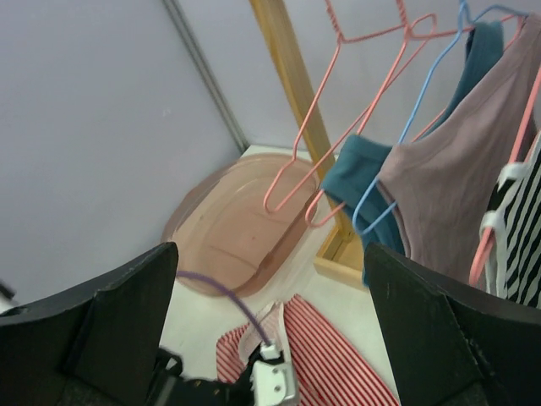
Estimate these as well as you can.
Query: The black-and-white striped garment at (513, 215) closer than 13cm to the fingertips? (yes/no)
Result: No.
